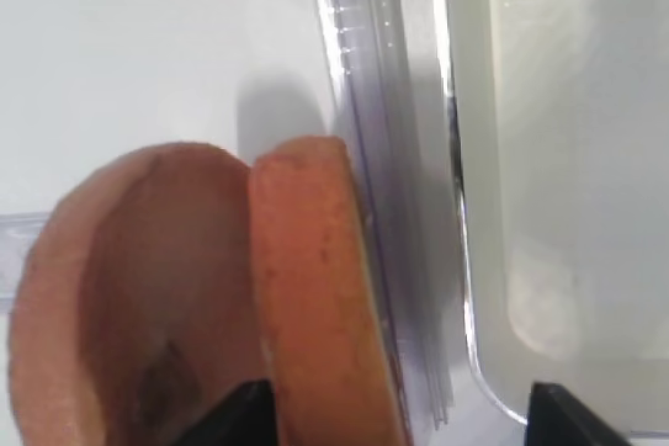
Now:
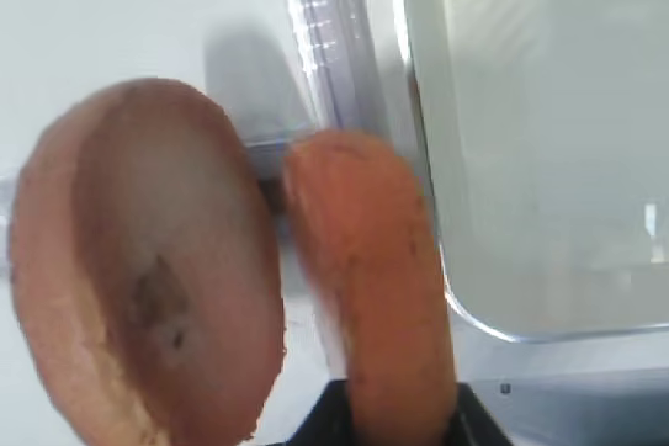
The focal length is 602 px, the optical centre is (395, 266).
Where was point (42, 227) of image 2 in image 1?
[45, 320]
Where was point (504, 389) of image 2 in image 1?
hidden
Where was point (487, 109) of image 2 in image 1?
[531, 181]
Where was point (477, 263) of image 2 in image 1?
[508, 336]
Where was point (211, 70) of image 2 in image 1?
[242, 122]
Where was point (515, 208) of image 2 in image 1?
[553, 284]
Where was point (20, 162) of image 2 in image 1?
[39, 198]
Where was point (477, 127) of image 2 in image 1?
[519, 199]
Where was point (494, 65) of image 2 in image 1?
[542, 138]
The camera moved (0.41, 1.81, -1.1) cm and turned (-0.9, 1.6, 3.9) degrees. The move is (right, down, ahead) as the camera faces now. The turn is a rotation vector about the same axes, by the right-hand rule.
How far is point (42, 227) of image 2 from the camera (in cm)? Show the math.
In image 1: (45, 320)
Lens distortion: small
Corrected for the turn = (45, 320) rotated by (0.9, -1.6, -3.9) degrees = (27, 336)
Disparity in y = 336 - 227 = 109 px
Pixels from centre = 336 - 266 = 70 px
Depth = (focal length * move down - pixels from centre * move ahead) / disparity = (602 * 1.81 - 70 * (-1.1)) / 109 = (1089.62 - (-77)) / 109 = 1166.62 / 109 = 10.7 cm
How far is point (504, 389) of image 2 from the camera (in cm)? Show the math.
In image 1: hidden, so can't triangulate
Depth by eye: about 50.5 cm
